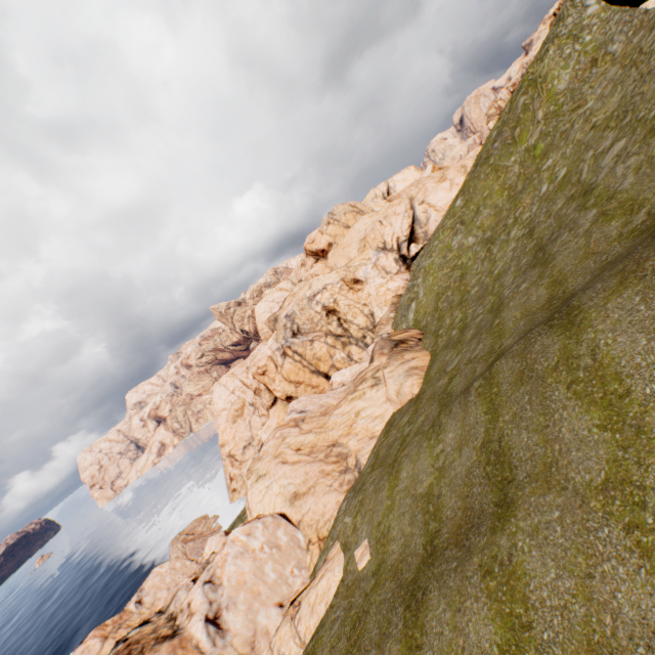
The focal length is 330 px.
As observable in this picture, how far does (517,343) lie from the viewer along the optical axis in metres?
10.9

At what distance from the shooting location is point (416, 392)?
861 inches

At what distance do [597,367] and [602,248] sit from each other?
7.24 m

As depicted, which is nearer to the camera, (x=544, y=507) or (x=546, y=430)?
(x=544, y=507)

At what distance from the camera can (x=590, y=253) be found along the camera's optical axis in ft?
40.8

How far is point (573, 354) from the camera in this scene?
789cm

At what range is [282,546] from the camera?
60.2 ft

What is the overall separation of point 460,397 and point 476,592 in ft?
22.9

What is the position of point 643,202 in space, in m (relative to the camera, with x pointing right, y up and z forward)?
(10.79, 4.28, 11.19)

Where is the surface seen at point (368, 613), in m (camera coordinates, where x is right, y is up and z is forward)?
(1.35, -9.29, 10.64)

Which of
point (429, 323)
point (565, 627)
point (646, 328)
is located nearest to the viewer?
point (565, 627)

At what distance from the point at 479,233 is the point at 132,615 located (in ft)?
167

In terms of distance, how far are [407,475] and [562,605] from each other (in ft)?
28.5

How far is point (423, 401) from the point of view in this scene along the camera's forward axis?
61.9 ft

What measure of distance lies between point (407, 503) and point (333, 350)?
32.9 m

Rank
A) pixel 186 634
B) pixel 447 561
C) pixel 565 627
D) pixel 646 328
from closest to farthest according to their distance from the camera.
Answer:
pixel 565 627 → pixel 646 328 → pixel 447 561 → pixel 186 634

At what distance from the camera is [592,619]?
5125 mm

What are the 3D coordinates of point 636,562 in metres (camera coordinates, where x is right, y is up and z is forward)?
(4.73, -3.60, 5.02)

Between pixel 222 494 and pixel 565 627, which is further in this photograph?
pixel 222 494

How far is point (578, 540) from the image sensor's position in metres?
5.86

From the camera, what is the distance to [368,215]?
57.1 meters

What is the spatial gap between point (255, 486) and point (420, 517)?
1564 centimetres

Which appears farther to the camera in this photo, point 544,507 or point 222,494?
point 222,494
